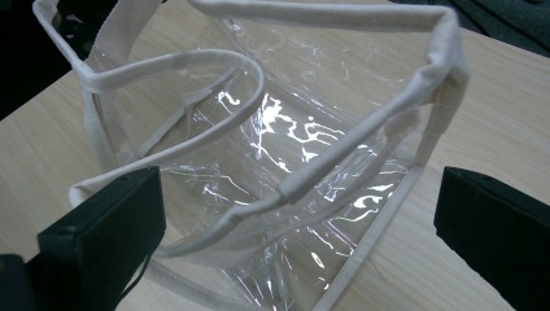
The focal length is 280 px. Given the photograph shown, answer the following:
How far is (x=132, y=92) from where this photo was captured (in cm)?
36.0

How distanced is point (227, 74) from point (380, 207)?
0.24 meters

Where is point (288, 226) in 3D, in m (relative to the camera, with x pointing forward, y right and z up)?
(0.259, 0.013, -0.065)

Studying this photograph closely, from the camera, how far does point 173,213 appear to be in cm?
27.9

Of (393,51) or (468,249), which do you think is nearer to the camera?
(468,249)

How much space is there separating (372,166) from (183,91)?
0.24 metres

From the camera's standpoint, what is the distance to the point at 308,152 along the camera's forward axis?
290mm

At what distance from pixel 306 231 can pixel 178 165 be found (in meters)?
0.15

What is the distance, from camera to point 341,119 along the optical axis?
11.92 inches

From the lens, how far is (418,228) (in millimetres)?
245

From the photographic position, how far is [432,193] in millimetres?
257

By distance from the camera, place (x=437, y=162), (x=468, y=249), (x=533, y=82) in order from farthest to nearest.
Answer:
1. (x=533, y=82)
2. (x=437, y=162)
3. (x=468, y=249)

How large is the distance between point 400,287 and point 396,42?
0.911 ft

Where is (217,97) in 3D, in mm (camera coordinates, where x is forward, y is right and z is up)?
(339, -69, 69)

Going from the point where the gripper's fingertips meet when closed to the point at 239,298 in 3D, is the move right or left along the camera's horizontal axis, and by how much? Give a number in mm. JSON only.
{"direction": "left", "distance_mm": 39}

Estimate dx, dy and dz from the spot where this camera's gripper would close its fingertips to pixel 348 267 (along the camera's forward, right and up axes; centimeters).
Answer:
(12.3, 5.3, -8.8)

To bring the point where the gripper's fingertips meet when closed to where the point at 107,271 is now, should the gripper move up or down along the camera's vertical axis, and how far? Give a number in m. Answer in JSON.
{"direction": "down", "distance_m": 0.018}

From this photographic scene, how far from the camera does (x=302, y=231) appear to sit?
255 mm

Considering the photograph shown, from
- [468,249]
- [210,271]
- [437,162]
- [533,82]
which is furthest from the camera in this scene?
[533,82]

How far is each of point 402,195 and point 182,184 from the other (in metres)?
0.22

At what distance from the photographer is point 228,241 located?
0.26 meters

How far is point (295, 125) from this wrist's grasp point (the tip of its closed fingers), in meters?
0.20

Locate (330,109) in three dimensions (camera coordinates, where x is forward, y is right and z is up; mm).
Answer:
(311, 61, 50)

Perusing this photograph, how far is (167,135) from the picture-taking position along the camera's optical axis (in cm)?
32.3

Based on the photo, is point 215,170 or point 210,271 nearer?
point 210,271

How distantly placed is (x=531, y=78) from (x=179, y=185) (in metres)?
0.39

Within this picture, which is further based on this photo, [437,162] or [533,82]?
[533,82]
